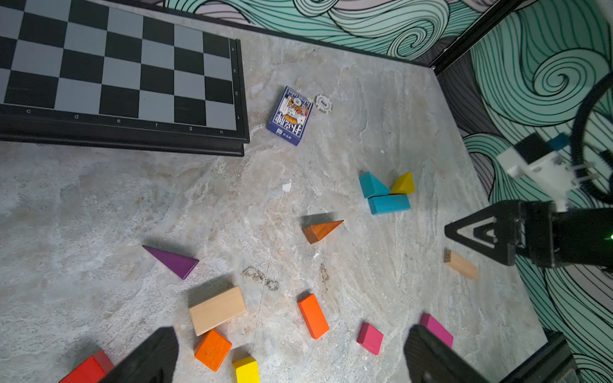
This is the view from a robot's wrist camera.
Looking through the camera, the purple wedge @ (x=173, y=262) is about 254 millimeters away.
Straight-line distance, point (x=543, y=135) to point (x=256, y=327): 744 millimeters.
Measured from the camera, the farther of point (x=41, y=107) and point (x=234, y=75) is point (x=234, y=75).
Relative to the camera, point (x=347, y=315) sits at a depth of 359 millimeters.
Point (x=256, y=327) sits 296 millimeters from the camera.
Point (x=466, y=34) has a depth from the camera of 693 millimeters.
Of point (x=279, y=172) and point (x=543, y=135), the more remote from the camera is point (x=543, y=135).
